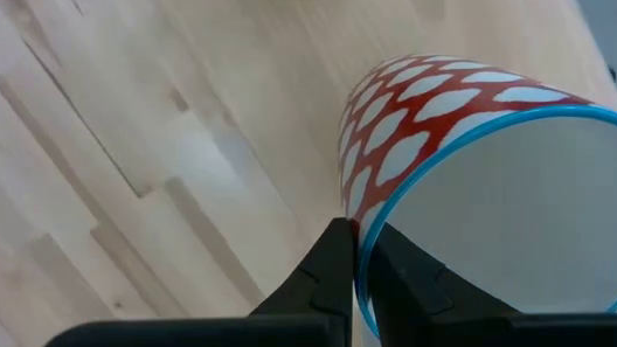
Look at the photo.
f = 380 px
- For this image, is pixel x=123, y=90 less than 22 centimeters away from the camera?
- Nope
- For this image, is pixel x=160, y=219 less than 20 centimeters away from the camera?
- Nope
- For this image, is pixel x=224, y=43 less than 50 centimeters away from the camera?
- Yep
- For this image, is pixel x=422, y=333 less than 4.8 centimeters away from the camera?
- Nope
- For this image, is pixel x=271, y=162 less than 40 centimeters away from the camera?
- Yep
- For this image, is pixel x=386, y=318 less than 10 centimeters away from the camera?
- Yep
